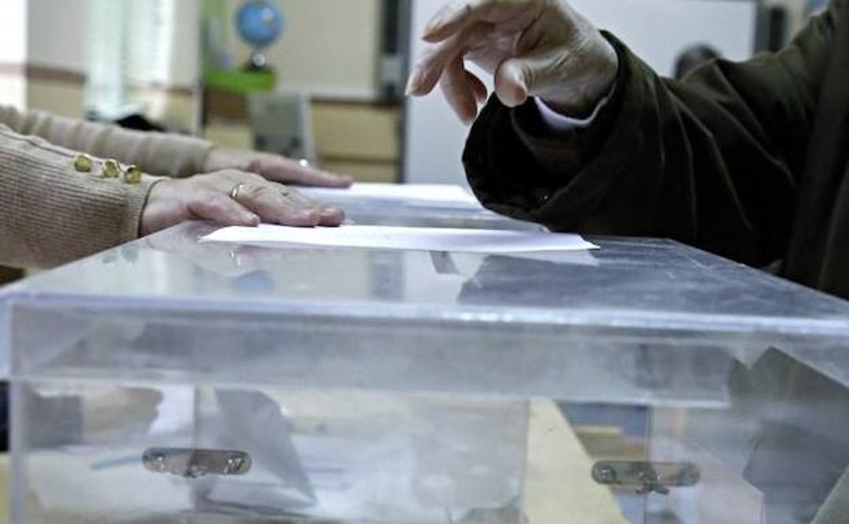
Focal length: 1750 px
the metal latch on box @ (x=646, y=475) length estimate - 6.4 centimetres
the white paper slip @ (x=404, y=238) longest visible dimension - 27.3 centimetres
